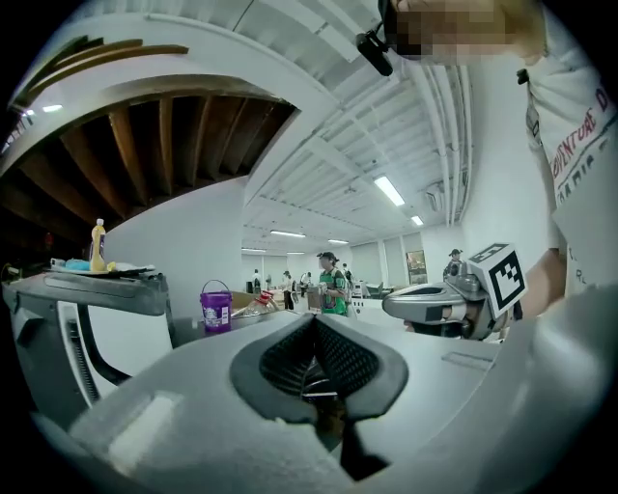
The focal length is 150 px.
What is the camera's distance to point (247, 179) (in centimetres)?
192.2

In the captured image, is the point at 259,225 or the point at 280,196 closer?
the point at 280,196

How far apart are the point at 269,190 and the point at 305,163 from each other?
0.948 m

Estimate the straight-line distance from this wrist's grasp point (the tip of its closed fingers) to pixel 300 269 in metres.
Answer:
5.259

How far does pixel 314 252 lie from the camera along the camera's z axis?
5859 millimetres

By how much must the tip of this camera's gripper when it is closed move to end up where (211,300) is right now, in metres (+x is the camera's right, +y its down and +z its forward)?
(-0.470, 0.214, 0.475)

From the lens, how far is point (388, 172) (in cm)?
207.8

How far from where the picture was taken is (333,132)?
57.25 inches

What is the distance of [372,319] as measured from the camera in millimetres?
2792

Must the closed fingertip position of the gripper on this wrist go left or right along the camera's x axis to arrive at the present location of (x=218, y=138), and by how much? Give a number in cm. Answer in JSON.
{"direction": "left", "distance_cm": 80.5}

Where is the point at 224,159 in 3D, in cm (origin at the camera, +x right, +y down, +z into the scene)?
(-101.0, -99.2, 143.2)

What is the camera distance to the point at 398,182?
2356 millimetres

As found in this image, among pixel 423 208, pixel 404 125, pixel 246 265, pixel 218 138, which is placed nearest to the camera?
pixel 218 138

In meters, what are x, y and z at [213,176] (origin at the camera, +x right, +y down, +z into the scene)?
(-1.163, -0.818, 1.480)

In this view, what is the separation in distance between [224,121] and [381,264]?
19.562 ft

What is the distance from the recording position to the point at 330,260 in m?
2.121

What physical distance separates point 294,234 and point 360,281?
338.1 centimetres

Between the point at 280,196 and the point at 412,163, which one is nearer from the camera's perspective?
the point at 412,163

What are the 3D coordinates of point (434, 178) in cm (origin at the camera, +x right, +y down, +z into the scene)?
(232.2, -122.1, 212.4)

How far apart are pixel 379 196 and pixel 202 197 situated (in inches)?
113.14

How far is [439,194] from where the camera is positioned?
2.463m

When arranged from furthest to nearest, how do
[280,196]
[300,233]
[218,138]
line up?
[300,233]
[280,196]
[218,138]

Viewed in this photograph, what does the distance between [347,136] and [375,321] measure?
334.6 centimetres

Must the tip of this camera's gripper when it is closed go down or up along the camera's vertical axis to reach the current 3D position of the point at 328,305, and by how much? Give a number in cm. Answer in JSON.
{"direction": "down", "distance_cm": 78.0}

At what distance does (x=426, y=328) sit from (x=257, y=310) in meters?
1.123

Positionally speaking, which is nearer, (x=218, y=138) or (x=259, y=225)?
(x=218, y=138)

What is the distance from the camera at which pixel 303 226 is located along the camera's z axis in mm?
4456
